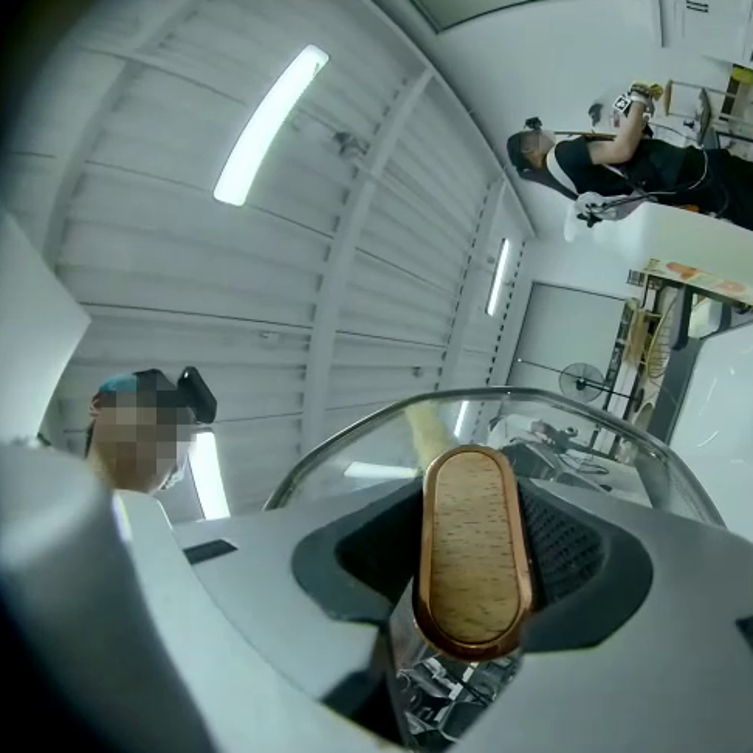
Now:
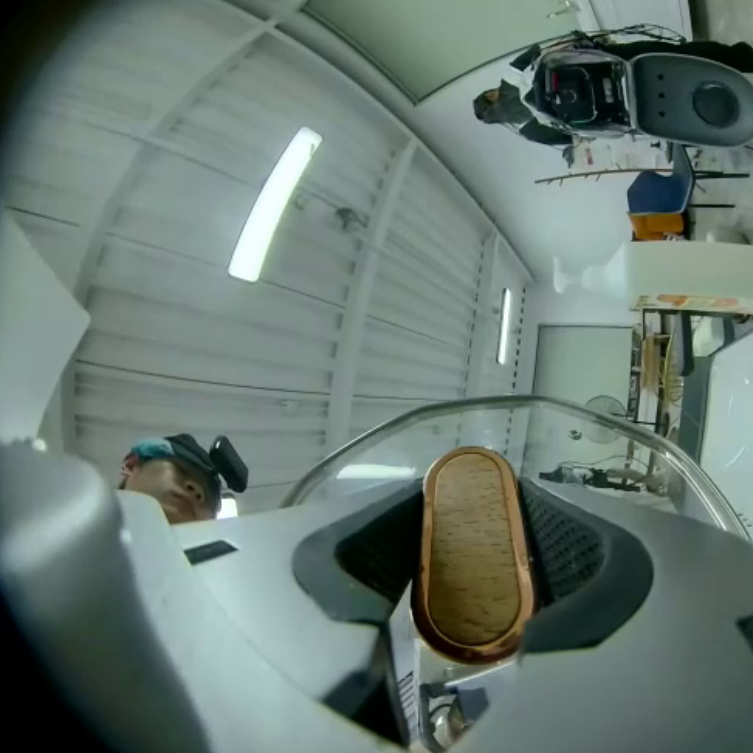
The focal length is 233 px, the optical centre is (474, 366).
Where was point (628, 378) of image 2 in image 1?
[611, 349]
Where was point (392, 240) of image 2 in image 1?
[392, 172]
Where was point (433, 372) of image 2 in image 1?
[419, 315]
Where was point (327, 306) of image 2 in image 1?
[315, 235]
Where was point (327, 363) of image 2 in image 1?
[311, 296]
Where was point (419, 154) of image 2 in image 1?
[433, 84]
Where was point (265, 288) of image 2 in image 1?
[251, 214]
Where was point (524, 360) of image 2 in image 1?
[513, 314]
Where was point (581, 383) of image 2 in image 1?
[566, 346]
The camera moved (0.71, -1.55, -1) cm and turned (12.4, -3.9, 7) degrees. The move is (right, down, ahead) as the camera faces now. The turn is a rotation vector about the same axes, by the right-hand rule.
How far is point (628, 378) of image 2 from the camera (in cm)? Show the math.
Same point in image 1: (611, 349)
Lens distortion: too large to triangulate
Estimated depth ≈ 391.3 cm
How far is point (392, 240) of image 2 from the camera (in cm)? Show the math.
Same point in image 1: (392, 172)
Lens distortion: too large to triangulate
Estimated depth ≈ 216.8 cm
